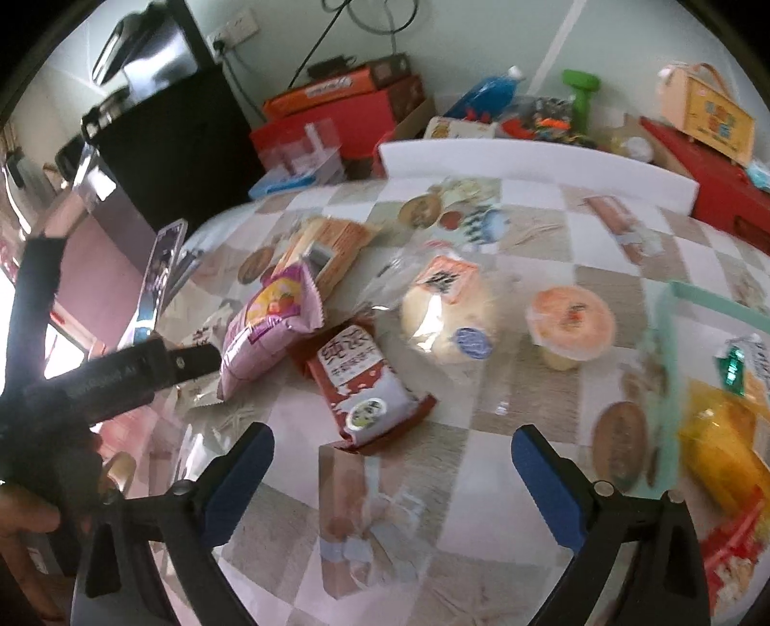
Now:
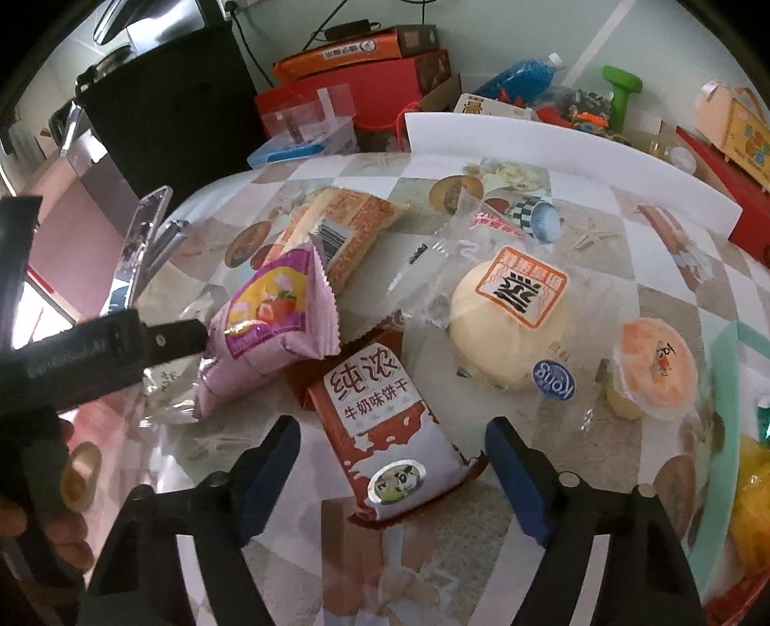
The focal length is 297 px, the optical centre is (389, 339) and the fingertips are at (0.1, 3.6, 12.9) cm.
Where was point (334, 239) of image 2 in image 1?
[321, 258]
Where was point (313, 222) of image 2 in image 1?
[305, 247]
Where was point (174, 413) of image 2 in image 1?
[203, 398]
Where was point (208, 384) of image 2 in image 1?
[231, 369]
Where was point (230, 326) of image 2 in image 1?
[248, 322]
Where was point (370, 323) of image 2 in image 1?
[350, 314]
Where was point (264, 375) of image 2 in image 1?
[274, 355]
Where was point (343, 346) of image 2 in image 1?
[329, 328]
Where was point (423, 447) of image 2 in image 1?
[384, 389]
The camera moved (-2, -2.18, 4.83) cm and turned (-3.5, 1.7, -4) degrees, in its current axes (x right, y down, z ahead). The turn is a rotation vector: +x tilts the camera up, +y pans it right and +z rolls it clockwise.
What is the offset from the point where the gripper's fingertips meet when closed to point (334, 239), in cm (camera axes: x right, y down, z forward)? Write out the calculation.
In image 1: (321, 258)
Lens distortion: small
Corrected for the turn = (321, 258) rotated by (3.5, -1.7, 4) degrees = (317, 232)
Shift in x = 317 - 334 = -17 px
Pixels from centre = 317 - 389 = -72 px
Depth = (focal length * move right - pixels from centre * move ahead) / shift = (297 * (-2) - (-72) * 4.83) / (-17) = (-594 - (-347.76)) / (-17) = -246.24 / (-17) = 14.5 cm
Right of the camera: about -2.8 cm
Down from the camera: about -5.2 cm
From the fingertips = (right, down, depth) - fingertips = (-2.8, -5.2, 14.5) - (0.1, 3.6, 12.9) = (-2.9, -8.8, 1.6) cm
Between the fingers? no
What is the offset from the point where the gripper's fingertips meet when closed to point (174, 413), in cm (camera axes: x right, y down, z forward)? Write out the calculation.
In image 1: (203, 398)
Lens distortion: too large to triangulate
Estimated depth: about 14.0 cm
Right of the camera: about -13.0 cm
Down from the camera: about 4.4 cm
From the fingertips = (right, down, depth) - fingertips = (-13.0, 4.4, 14.0) - (0.1, 3.6, 12.9) = (-13.1, 0.8, 1.1) cm
Between the fingers? no
